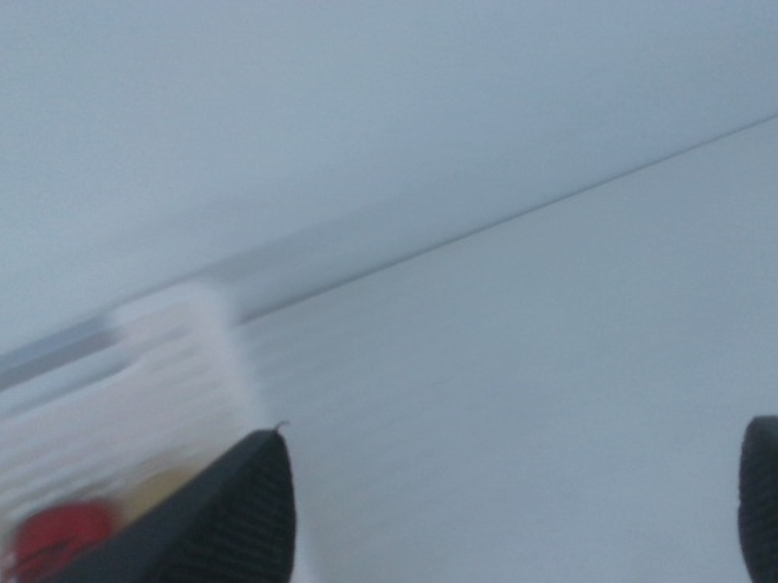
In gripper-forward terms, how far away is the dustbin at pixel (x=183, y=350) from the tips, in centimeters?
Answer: 33.4 centimeters.
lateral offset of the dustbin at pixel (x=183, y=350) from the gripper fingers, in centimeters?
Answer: Left 20.2 centimeters.
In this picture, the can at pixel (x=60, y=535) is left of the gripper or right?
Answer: Left.
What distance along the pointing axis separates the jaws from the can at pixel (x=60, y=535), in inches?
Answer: 9.8 inches.
